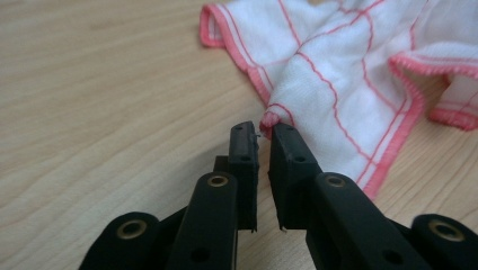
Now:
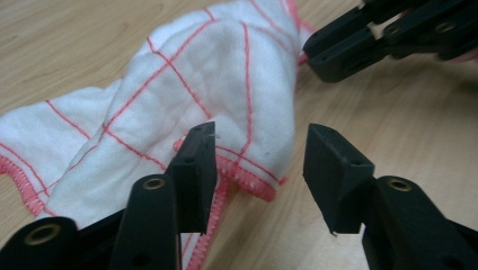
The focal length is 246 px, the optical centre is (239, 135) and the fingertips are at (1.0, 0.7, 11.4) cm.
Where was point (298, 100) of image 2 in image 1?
out of view
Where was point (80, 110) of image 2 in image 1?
[302, 12]
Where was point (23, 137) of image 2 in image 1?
[250, 22]
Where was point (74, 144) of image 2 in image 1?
[286, 42]
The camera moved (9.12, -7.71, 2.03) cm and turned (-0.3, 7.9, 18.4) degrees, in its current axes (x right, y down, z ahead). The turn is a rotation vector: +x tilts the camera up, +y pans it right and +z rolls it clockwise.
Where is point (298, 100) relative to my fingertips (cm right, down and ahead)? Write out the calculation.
Same point in image 1: out of view, so can't triangulate
Estimated depth ~ 18.8 cm
Right of the camera = (x - centre x) * depth / focal length = (298 - 239) * 18.8 / 246 = 4.5 cm
Down from the camera = (y - centre y) * depth / focal length = (100 - 135) * 18.8 / 246 = -2.7 cm
From the fingertips = (right, down, depth) - fingertips = (4.5, -2.7, 18.8) - (1.0, 0.7, 11.4) = (3.5, -3.4, 7.4) cm
Would the fingertips close on that exact spot? no
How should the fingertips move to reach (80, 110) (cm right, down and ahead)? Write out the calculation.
Same point in image 1: (302, 12)
Lens distortion: small
Without the rotation = (302, 12) rotated by (0.3, -7.9, -18.4) degrees = (226, 4)
Disparity in x = 226 - 80 = 146 px
Pixels from centre = 226 - 239 = -13 px
Depth = (focal length * move right - pixels from centre * move ahead) / disparity = (246 * 9.12 - (-13) * 2.03) / 146 = (2243.52 - (-26.39)) / 146 = 2269.91 / 146 = 15.5 cm
Right of the camera = (x - centre x) * depth / focal length = (80 - 239) * 15.5 / 246 = -10.0 cm
Down from the camera = (y - centre y) * depth / focal length = (110 - 135) * 15.5 / 246 = -1.6 cm
From the fingertips = (right, down, depth) - fingertips = (-10.0, -1.6, 15.5) - (1.0, 0.7, 11.4) = (-11.0, -2.3, 4.1) cm
Would the fingertips close on that exact spot? no
